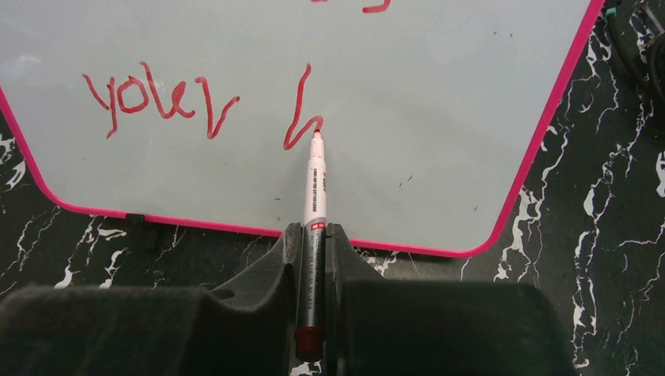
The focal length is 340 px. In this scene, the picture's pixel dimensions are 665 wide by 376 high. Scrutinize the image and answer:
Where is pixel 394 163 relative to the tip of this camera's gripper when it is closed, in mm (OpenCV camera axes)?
(48, -36, 73)

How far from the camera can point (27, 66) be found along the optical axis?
0.682 ft

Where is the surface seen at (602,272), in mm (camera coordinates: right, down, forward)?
(225, 68, 281)

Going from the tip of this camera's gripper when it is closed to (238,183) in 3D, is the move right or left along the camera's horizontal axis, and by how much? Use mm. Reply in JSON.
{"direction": "left", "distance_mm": 60}

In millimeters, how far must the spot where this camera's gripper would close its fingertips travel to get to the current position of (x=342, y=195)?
92

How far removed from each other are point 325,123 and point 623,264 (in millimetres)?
280

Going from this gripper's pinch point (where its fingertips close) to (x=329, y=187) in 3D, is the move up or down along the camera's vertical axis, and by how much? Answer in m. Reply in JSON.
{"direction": "up", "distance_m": 0.020}

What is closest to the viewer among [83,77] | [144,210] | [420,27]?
[420,27]

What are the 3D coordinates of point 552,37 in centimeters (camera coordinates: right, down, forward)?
(11.5, -8.0, 17.6)

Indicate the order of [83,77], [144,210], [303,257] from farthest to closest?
[144,210], [83,77], [303,257]

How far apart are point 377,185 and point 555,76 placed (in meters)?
0.119

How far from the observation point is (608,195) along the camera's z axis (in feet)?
0.997

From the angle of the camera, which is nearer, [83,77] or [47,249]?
[83,77]

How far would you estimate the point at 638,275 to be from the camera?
280mm

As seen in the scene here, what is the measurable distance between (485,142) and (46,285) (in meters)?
0.348

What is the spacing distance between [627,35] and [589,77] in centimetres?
7.8

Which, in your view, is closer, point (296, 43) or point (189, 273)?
point (296, 43)

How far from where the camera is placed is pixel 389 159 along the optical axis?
221 millimetres

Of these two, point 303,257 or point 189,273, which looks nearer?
point 303,257

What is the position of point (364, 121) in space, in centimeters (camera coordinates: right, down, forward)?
(1.9, -4.3, 20.9)

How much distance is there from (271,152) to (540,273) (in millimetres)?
239

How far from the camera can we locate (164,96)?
211mm

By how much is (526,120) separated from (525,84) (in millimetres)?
22

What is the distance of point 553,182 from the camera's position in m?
0.307

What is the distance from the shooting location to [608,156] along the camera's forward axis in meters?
0.317

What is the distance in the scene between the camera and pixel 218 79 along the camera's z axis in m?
0.203

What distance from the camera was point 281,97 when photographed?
0.206 metres
